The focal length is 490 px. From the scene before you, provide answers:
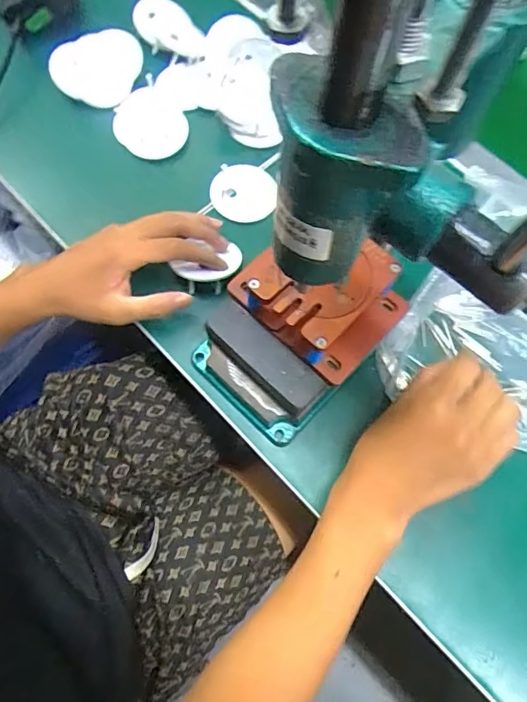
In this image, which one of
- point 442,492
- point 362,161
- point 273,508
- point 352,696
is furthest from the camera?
point 352,696

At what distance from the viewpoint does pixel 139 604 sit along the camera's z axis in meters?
0.48

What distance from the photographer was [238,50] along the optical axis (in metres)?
0.48

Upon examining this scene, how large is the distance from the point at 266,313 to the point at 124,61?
1.126 feet

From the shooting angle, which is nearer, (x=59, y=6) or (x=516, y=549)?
(x=516, y=549)

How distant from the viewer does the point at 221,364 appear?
0.39 metres

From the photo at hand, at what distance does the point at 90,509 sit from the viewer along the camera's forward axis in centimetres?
47.8

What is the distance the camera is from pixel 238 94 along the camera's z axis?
48.6cm

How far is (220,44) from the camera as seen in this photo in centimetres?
50.7

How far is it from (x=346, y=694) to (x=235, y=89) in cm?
110.7

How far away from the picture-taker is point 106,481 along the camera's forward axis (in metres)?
0.51

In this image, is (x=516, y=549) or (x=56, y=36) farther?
(x=56, y=36)

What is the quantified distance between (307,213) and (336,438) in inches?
9.68

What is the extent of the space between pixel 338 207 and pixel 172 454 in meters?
0.42

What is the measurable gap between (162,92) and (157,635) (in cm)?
54.8

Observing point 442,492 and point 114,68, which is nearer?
point 442,492

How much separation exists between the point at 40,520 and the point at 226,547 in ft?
0.65

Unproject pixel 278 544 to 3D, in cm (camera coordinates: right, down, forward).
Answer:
(1.7, 22.2, 55.9)

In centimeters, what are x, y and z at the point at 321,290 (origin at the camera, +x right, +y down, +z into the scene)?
(3.9, -4.1, 32.8)

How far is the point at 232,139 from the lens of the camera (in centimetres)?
49.3

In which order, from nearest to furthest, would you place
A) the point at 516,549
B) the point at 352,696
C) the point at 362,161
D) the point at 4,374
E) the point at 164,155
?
the point at 362,161
the point at 516,549
the point at 164,155
the point at 4,374
the point at 352,696

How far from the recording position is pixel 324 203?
192mm

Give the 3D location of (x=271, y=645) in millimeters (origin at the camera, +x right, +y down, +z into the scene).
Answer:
(5, 201, 333)
